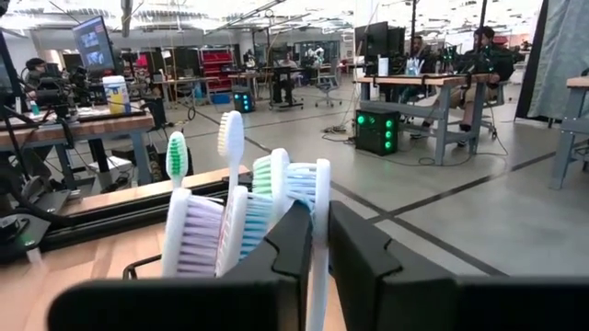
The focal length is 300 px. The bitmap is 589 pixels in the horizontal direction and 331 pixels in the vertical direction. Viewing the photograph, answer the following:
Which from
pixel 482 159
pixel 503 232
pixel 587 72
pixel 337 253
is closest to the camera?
pixel 337 253

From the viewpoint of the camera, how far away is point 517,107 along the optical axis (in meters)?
4.572

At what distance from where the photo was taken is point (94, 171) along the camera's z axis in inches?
105.22

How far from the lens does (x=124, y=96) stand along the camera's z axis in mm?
1602

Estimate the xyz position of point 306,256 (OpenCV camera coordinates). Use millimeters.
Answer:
(3, 24, 75)

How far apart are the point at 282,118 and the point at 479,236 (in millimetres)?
4062

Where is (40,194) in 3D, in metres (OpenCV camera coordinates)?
(-0.439, 0.055, 0.514)

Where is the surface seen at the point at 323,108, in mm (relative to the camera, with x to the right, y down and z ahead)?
(593, -1059, 5830)

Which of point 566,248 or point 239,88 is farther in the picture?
point 239,88

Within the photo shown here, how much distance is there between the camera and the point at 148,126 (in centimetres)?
152.6

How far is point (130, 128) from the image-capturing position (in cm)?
148.7

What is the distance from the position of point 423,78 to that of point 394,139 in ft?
2.279

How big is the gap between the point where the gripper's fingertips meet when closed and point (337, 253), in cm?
2.1

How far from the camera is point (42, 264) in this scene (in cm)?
37.0

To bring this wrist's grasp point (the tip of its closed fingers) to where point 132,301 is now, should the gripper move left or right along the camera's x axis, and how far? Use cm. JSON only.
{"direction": "left", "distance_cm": 2.9}

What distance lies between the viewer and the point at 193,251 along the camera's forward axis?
0.107m

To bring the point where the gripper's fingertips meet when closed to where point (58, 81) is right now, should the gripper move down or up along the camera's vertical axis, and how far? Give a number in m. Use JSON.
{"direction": "up", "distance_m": 0.415}

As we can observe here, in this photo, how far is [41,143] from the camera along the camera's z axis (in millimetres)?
1358

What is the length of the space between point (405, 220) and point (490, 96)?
2275mm

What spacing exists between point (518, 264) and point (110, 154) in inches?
139.94

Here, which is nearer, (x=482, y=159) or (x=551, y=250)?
(x=551, y=250)

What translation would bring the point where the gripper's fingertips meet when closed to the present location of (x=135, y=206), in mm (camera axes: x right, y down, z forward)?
(-264, 51, 369)

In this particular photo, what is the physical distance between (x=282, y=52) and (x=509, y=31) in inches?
151.20

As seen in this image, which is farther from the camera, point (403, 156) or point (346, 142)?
point (346, 142)

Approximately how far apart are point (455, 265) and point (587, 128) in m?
1.540

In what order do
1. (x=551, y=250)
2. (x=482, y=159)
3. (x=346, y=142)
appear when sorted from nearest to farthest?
(x=551, y=250), (x=482, y=159), (x=346, y=142)

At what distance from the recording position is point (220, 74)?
5.967 m
